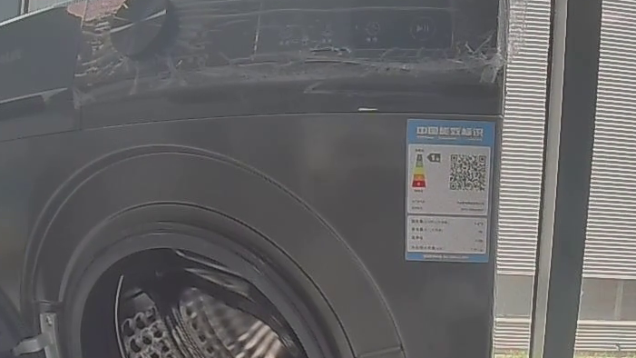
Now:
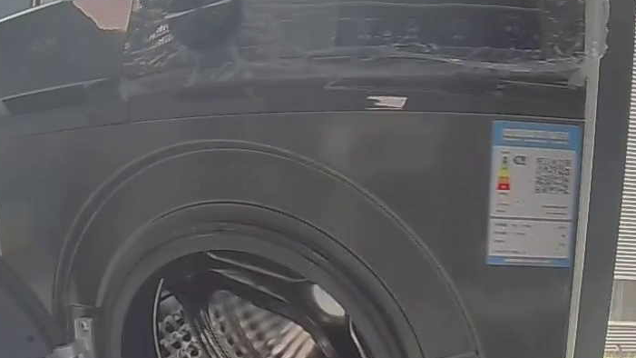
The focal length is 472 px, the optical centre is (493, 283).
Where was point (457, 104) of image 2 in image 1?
[375, 105]
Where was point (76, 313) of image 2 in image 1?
[42, 309]
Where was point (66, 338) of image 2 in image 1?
[32, 332]
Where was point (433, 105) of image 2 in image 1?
[352, 106]
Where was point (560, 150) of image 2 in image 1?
[474, 146]
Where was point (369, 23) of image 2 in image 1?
[290, 30]
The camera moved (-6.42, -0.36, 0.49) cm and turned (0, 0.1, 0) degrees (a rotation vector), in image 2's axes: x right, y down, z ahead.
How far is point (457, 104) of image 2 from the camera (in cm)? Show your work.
Match in image 1: (375, 105)
Lens distortion: too large to triangulate
Estimated depth ≈ 32.9 cm
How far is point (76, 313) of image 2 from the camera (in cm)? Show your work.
Match in image 1: (42, 309)
Lens distortion: too large to triangulate
Estimated depth ≈ 38.0 cm
